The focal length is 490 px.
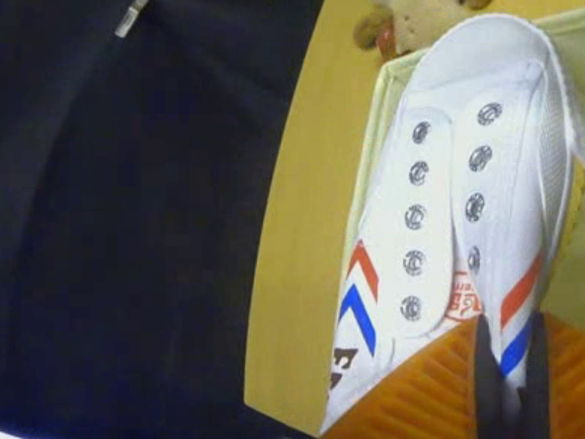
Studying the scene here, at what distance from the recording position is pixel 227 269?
3.317 feet

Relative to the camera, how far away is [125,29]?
2.968 ft

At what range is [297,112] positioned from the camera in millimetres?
744

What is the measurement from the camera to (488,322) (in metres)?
0.131

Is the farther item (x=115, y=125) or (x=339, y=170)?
(x=115, y=125)

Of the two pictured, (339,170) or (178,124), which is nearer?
(339,170)

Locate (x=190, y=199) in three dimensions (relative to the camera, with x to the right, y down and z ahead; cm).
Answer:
(-20.8, -3.7, 98.3)

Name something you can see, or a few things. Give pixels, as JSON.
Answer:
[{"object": "white sneaker", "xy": [457, 194]}]

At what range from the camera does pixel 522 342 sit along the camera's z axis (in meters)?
0.120

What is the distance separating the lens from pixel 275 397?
0.575 m

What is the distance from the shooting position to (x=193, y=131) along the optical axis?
98.9 centimetres

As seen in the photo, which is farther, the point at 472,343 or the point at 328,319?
the point at 328,319

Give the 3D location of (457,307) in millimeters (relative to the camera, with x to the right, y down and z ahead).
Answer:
(47, 31, 141)

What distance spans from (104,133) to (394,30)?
635 millimetres

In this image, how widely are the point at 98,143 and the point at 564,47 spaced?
34.09 inches

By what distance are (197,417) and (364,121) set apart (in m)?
0.759

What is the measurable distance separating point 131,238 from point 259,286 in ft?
1.209

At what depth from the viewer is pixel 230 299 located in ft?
3.307
